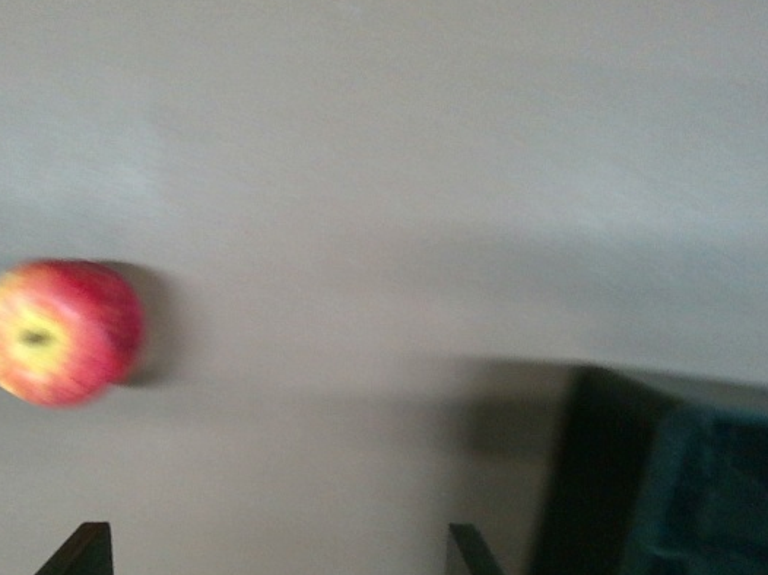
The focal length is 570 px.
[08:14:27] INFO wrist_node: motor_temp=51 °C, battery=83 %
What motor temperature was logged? 51 °C
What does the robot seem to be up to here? It seems to be moving its open gripper over a table, perhaps to pick up a piece of fruit.
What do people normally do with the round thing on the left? It's a fruit that people normally eat as a snack or use in cooking.
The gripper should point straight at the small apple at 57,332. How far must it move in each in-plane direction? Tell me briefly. That's 102 mm to the left and 58 mm up.
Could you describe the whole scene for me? A red and yellow apple sits at the left edge of a plain, pale grey surface. A dark, blue-green container-like object is partly visible in the lower right corner, and two dark gripper tips poke in from the bottom. The picture is somewhat blurry, with soft shadows across the surface.
